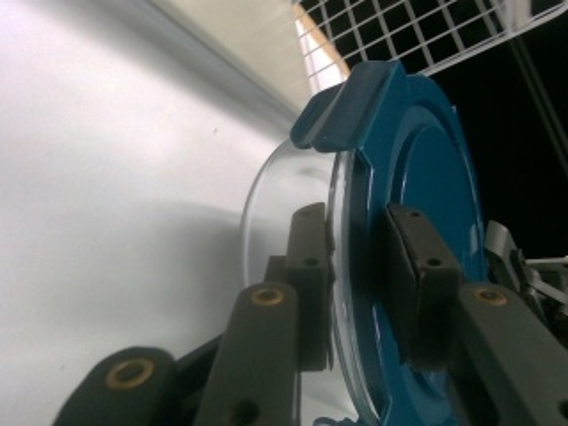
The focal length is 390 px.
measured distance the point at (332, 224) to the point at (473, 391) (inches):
1.9
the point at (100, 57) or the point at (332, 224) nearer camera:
point at (332, 224)
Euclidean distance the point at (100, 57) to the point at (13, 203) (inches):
3.3
